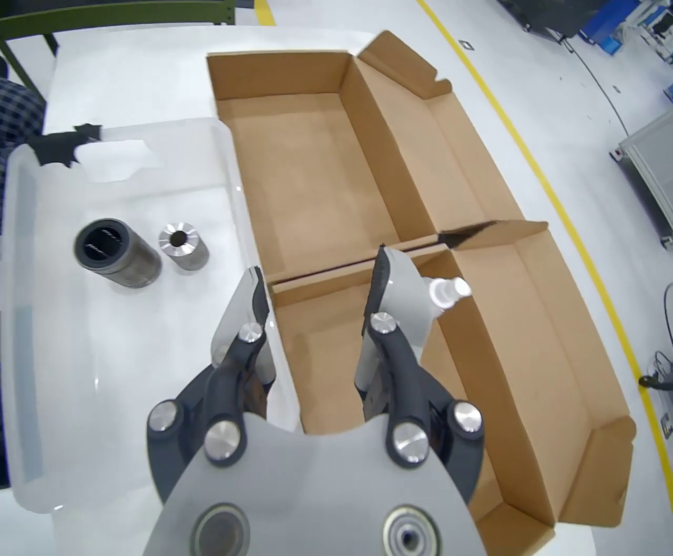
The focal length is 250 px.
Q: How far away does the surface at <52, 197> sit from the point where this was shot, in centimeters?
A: I'd estimate 25.3 cm.
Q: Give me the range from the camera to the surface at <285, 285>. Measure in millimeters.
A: 245 mm, roughly.
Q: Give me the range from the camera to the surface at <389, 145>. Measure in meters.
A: Close to 0.340 m.
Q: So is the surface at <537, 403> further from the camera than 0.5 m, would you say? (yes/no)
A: no
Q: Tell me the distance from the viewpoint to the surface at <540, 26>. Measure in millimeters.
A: Close to 2332 mm.
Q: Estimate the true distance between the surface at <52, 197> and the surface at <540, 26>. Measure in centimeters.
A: Straight line: 417.8 cm.
